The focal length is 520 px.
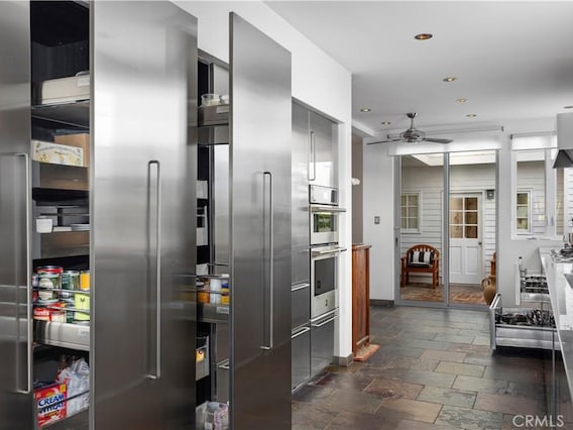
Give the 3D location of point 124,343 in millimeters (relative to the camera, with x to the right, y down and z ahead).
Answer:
(-544, 432, 1731)

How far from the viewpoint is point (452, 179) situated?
7738 mm

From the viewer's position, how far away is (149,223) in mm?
1852

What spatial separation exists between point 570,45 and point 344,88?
1.80 m

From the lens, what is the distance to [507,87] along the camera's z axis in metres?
5.40

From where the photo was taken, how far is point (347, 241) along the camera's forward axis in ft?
15.4

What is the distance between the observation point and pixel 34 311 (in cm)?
182

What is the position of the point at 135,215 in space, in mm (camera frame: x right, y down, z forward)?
(-521, 2, 1779)

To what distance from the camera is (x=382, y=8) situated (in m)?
3.29

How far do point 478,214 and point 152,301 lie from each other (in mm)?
6640

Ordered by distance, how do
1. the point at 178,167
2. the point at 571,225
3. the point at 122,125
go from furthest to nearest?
the point at 571,225
the point at 178,167
the point at 122,125

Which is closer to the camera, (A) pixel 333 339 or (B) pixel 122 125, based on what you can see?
(B) pixel 122 125

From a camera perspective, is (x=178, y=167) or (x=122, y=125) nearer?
(x=122, y=125)

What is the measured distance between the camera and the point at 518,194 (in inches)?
288

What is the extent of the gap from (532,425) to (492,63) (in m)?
2.92

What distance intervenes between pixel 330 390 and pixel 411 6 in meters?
2.75

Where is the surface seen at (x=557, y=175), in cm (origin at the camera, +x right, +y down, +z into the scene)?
(367, -54, 711)

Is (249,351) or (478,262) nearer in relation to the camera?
(249,351)

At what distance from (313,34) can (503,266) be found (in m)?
4.98

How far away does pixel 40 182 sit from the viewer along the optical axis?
80.8 inches

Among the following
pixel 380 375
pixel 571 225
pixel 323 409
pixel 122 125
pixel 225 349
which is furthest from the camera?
pixel 571 225

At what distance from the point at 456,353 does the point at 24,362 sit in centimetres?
433

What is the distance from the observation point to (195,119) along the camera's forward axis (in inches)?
85.3
